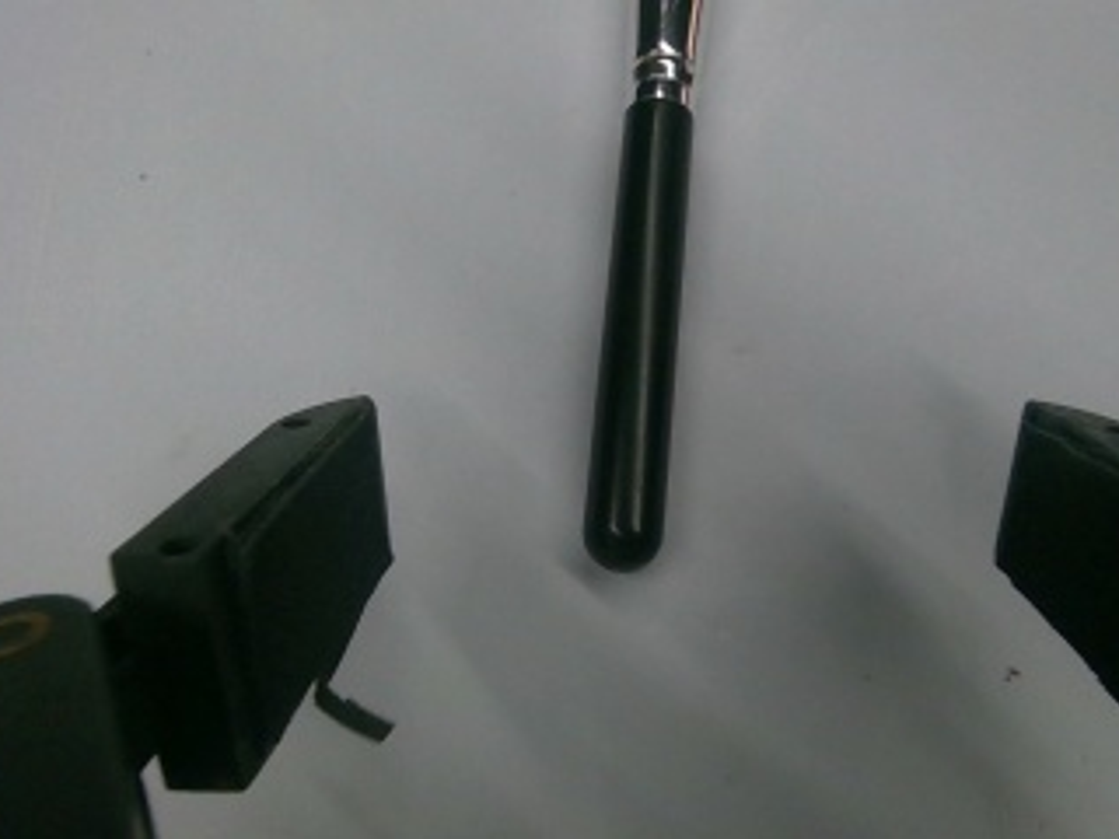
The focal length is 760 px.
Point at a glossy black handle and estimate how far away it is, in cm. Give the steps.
Pixel: (641, 323)
Edge pixels: (620, 568), (657, 101)
Apparent span = √((657 − 620)² + (568 − 101)²) = 468 px
True span ≈ 7.4 cm
Depth = focal length × true span / apparent span = 760 × 7.4 / 468 = 12.0 cm
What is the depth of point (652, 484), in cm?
10.8
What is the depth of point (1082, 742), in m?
0.111
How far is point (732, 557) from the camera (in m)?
0.116
